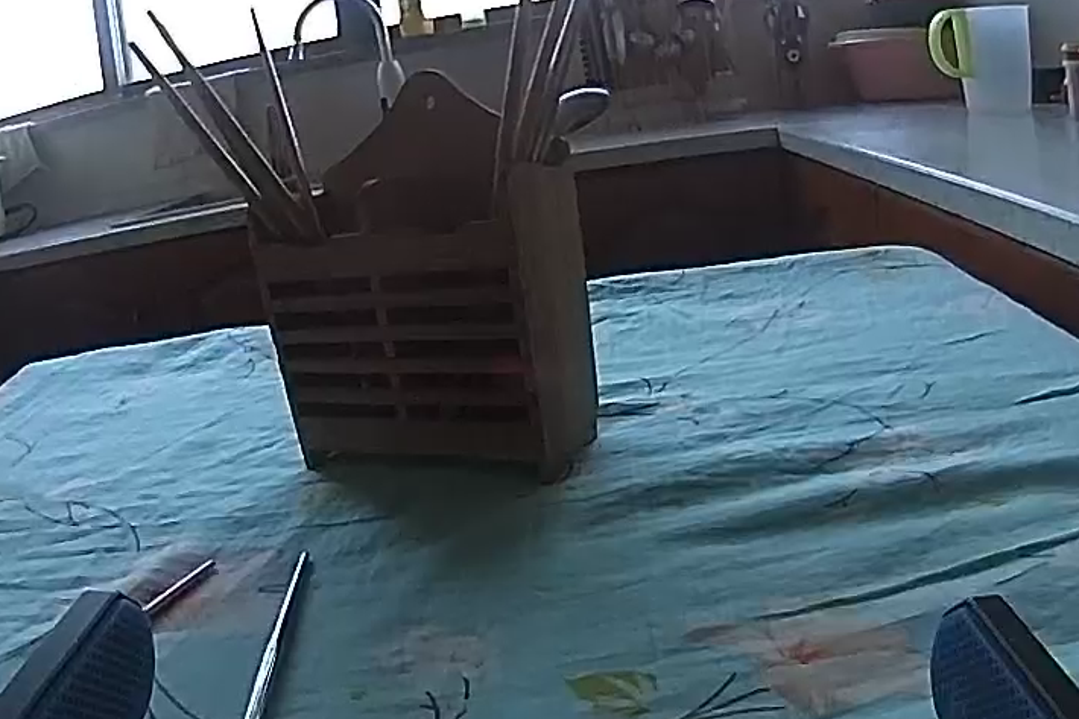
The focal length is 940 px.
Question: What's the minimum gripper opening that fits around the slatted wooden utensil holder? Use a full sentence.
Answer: Width-wise, the slatted wooden utensil holder comes in at 6.1 inches.

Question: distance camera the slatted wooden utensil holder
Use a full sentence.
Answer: The distance between the lens and the slatted wooden utensil holder is 16.2 inches.

